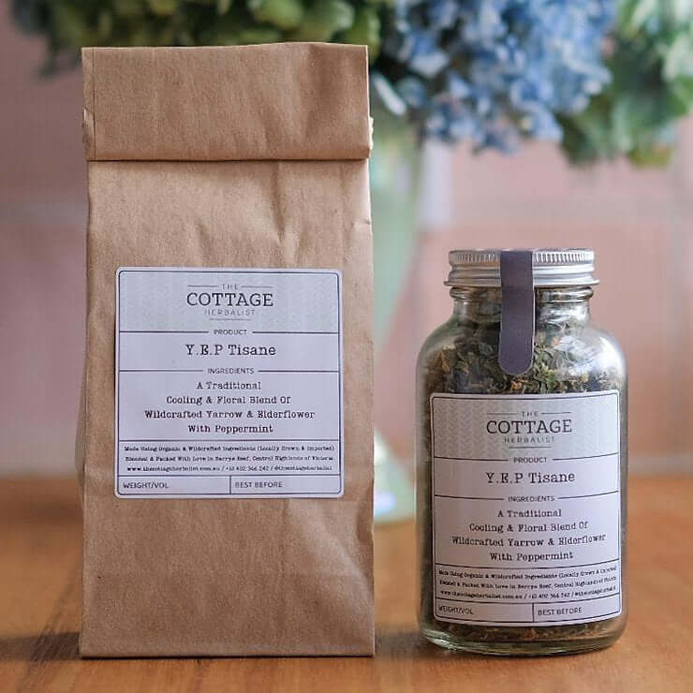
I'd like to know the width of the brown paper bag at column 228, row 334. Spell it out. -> ten centimetres
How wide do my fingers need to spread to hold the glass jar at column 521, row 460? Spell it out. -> seven centimetres
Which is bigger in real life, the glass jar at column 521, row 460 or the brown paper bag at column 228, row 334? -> the brown paper bag
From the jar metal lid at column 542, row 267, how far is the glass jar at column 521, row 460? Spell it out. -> seven centimetres
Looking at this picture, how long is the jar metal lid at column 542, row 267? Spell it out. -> five centimetres
